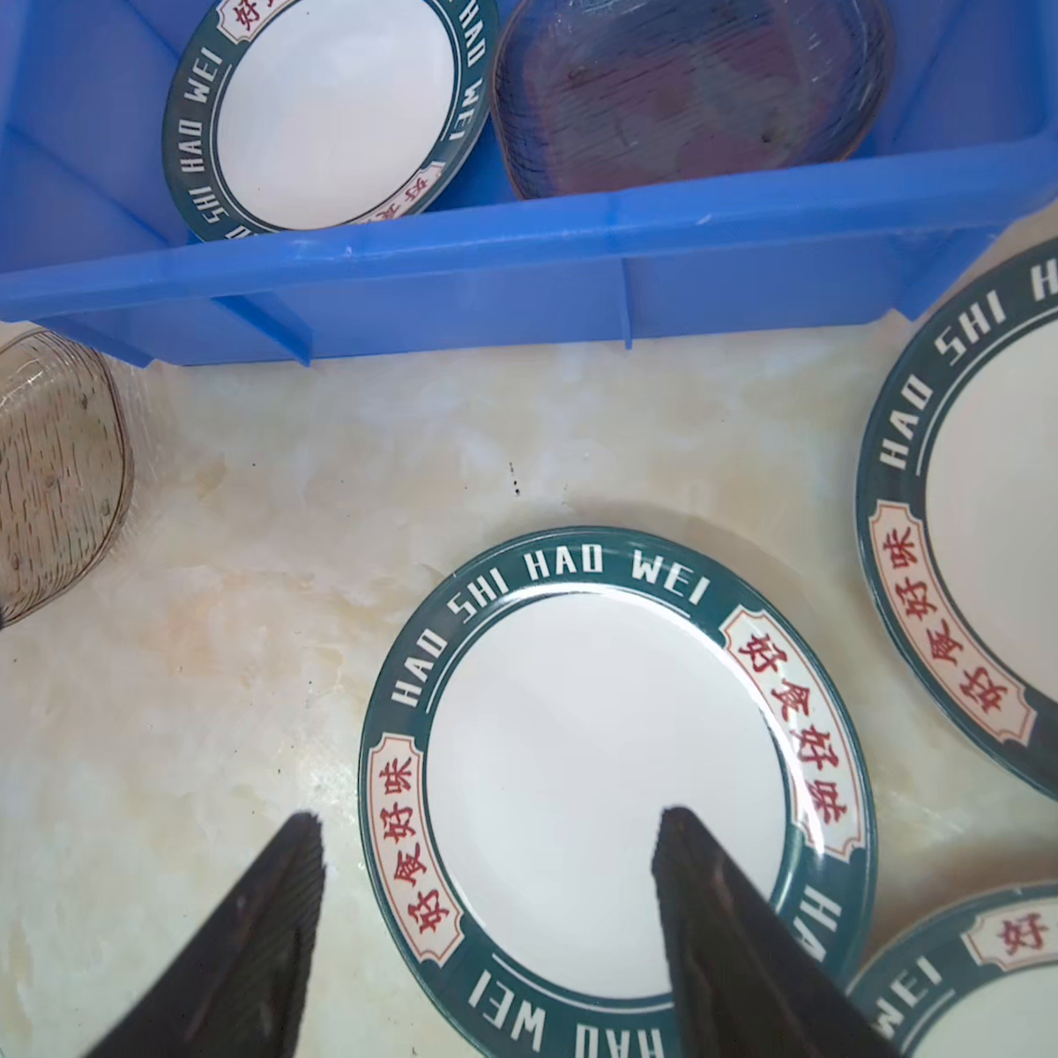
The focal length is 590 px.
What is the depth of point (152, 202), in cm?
30.7
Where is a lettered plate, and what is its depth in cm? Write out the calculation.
Location: (593, 733)
Edge pixels: (357, 792), (871, 792)
Span in pixels = 871 − 357 = 514 px
Real span ≈ 18.0 cm
Depth = focal length × real span ÷ span in pixels = 590 × 18.0 ÷ 514 = 20.7 cm
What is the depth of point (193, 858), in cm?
27.1
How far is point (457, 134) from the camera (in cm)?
26.6
